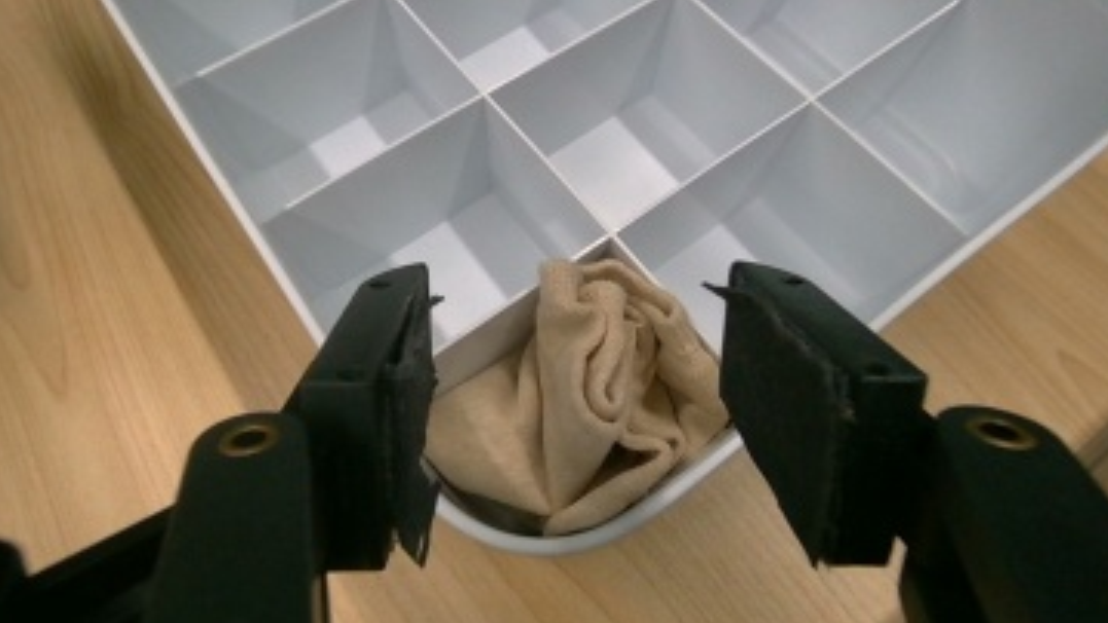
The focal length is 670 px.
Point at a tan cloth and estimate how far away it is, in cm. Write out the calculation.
Location: (563, 430)
Edge pixels: (506, 505), (670, 297)
Size in the image = √((670 - 506)² + (505 - 297)²) = 265 px
True size ≈ 6.7 cm
Distance from the camera = focal length · true size / size in the image = 670 · 6.7 / 265 = 16.9 cm
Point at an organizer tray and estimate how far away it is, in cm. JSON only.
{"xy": [927, 44], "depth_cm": 23.5}
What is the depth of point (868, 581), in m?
0.199
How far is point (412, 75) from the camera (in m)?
0.260
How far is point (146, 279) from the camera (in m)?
0.248
